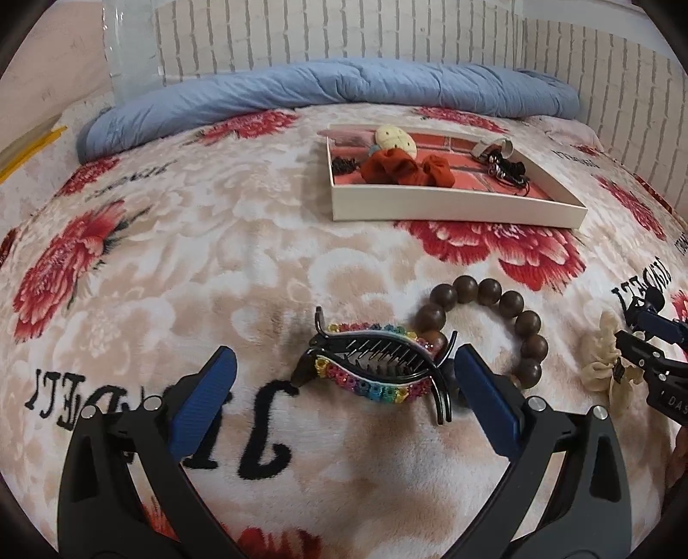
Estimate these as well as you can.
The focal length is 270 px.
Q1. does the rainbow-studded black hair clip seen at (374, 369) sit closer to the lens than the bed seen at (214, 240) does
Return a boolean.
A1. true

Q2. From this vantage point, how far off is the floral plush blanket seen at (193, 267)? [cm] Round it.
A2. Its depth is about 19 centimeters.

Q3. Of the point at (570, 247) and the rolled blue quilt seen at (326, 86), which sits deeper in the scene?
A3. The rolled blue quilt seen at (326, 86).

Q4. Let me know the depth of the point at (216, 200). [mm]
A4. Looks like 270 millimeters.

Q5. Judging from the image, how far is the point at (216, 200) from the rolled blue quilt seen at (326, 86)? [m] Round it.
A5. Straight line: 0.58 meters.

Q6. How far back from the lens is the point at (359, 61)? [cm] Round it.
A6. Depth: 68 centimeters.

